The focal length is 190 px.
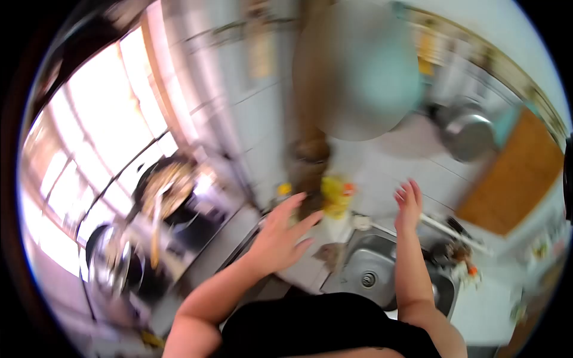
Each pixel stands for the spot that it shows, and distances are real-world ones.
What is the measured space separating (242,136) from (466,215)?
875 mm

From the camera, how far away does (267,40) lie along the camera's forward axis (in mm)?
351

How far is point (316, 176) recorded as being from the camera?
619 mm

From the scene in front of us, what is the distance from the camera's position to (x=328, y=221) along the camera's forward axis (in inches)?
33.48

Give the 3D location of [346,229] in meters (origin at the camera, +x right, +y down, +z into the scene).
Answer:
(0.228, 0.246, 0.850)

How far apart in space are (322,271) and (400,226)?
467 mm

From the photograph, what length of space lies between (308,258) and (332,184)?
13.37 inches

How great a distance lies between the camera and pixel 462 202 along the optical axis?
0.51 metres

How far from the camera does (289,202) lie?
317 mm

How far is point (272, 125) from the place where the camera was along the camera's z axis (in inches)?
21.49

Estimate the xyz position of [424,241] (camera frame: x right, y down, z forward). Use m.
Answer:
(0.570, 0.285, 0.660)

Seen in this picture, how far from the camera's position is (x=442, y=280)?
65.4cm

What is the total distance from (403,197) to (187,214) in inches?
30.51

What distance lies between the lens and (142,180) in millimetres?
610

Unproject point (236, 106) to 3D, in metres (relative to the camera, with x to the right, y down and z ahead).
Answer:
(-0.156, -0.178, 0.412)

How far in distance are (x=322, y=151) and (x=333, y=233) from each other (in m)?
0.46

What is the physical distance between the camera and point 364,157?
1.904 ft
